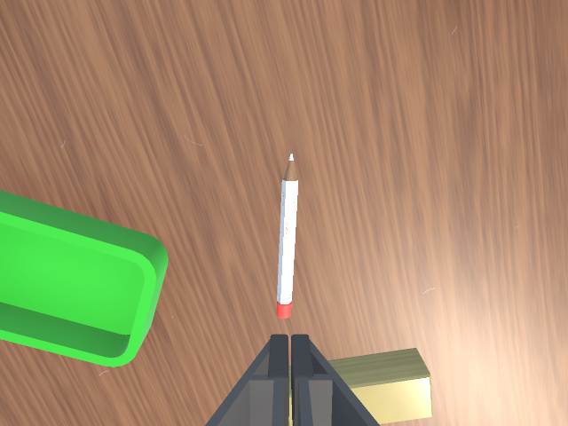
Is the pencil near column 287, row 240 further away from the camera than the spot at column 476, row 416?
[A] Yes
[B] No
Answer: B
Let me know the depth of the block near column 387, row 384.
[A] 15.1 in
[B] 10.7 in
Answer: B
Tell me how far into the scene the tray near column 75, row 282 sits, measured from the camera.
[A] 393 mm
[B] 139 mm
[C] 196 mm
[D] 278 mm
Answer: D
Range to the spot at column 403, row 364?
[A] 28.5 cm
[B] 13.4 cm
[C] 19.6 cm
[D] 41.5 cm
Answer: A
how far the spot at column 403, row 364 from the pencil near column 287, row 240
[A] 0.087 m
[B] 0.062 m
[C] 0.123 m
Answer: C
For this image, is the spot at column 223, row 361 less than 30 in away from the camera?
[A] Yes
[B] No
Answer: A
